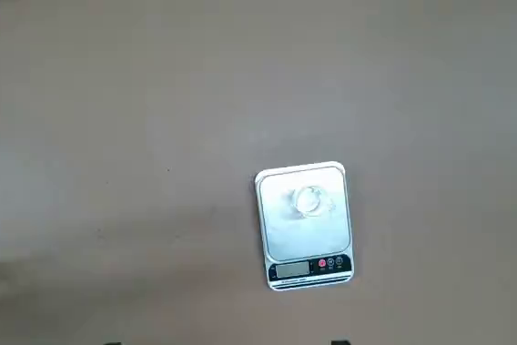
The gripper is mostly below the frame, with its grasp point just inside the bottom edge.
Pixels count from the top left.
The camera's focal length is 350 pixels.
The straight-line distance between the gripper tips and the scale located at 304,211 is 42.1 cm.
